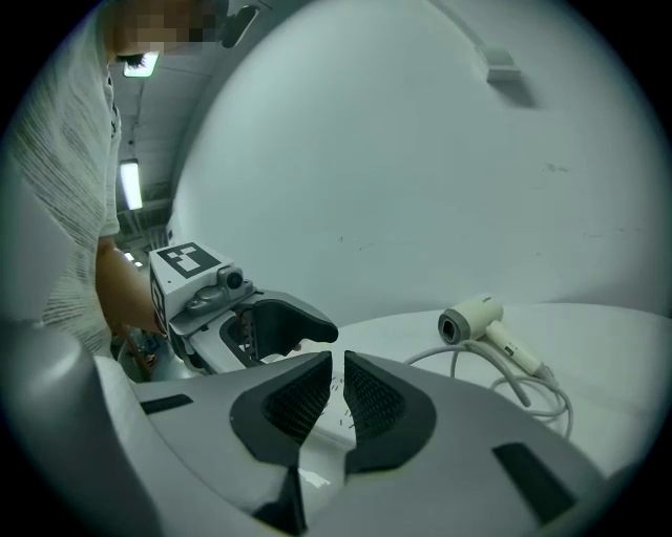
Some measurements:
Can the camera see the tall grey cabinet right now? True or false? false
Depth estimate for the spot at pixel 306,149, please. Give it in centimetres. 42.2 cm
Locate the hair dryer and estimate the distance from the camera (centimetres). 473,318, 21.1 cm
